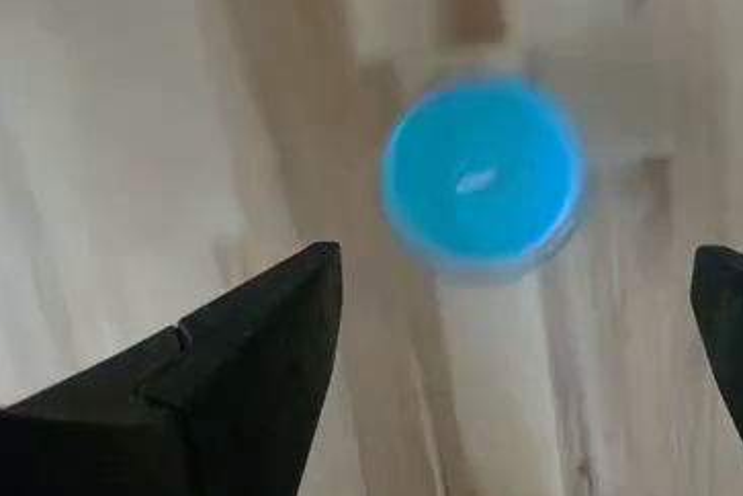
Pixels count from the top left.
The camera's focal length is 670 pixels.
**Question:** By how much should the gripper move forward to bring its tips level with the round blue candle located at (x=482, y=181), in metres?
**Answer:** 0.06 metres more.

